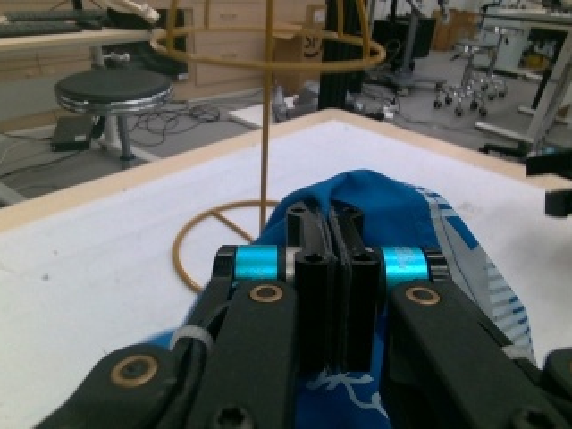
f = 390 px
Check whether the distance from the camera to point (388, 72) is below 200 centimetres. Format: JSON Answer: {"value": false}
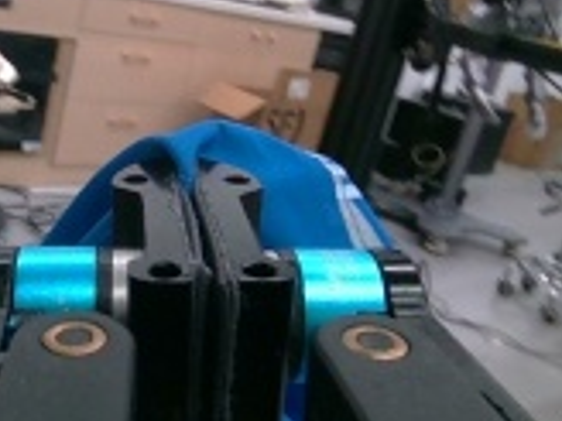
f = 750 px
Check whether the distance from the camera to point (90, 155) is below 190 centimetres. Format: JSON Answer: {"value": false}
